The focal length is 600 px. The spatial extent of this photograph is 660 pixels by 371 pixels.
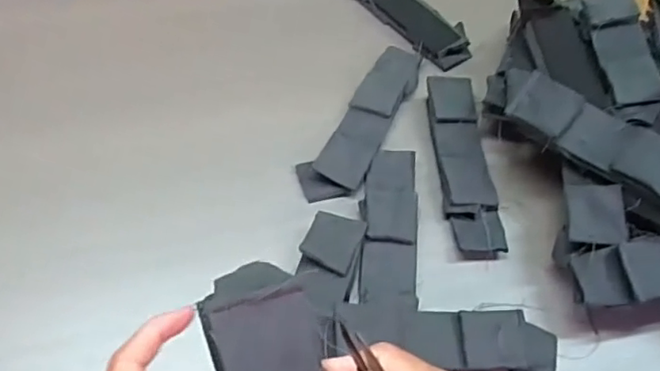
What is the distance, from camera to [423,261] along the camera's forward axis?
0.51 m

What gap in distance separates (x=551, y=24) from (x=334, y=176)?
26.4 cm

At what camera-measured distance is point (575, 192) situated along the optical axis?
1.634 feet

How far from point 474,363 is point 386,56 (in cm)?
34.2

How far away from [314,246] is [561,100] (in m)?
0.24

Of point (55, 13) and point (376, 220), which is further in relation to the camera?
point (55, 13)

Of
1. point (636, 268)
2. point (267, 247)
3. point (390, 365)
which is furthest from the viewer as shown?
point (267, 247)

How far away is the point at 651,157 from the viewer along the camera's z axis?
1.563 feet

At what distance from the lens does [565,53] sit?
22.64 inches

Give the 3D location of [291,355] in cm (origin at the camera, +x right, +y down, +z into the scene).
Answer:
(-1.9, 8.1, 28.8)

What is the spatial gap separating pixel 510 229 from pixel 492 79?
0.15 meters

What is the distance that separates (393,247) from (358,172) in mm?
85

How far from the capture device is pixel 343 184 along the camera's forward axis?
551 mm

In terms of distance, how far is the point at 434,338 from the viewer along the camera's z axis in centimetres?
45.7

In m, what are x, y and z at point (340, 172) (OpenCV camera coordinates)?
(0.009, -0.012, 0.555)

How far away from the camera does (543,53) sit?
0.58 metres

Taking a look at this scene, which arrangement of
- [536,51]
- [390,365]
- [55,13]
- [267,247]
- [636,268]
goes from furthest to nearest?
[55,13], [536,51], [267,247], [636,268], [390,365]

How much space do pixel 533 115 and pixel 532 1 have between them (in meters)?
0.15

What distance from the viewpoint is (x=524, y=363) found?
452mm

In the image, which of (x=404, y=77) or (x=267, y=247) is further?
(x=404, y=77)

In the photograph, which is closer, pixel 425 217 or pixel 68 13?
pixel 425 217

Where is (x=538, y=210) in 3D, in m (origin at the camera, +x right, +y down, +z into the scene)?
(0.192, 0.023, 0.557)

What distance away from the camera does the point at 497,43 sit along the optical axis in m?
0.66
